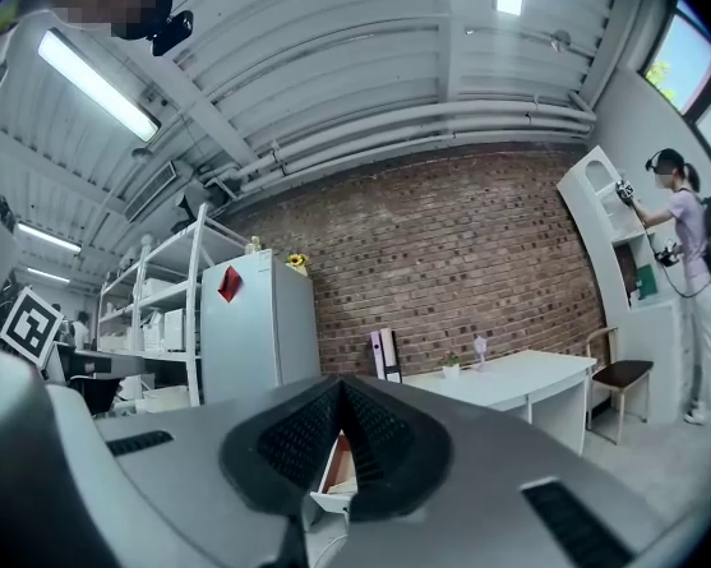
> What's the depth to the spot at (340, 236) in feet?
I'd estimate 5.2 feet.
> Tell me the distance from the viewpoint to the spot at (317, 372). Measure in feet.
Roughly 4.0 feet from the viewpoint.
> Could you estimate how far the spot at (509, 254) is from the camera in feet?
That's 4.1 feet.
